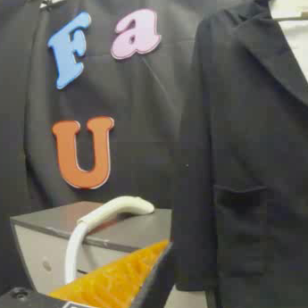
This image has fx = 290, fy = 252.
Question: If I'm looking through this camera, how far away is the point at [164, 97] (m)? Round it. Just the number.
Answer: 0.99

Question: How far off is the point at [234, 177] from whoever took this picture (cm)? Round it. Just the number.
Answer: 41

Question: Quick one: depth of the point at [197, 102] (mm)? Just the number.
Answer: 463

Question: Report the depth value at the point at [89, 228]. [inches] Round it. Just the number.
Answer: 23

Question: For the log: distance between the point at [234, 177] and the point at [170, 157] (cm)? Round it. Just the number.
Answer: 58

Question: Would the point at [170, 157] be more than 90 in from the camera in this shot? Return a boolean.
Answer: false

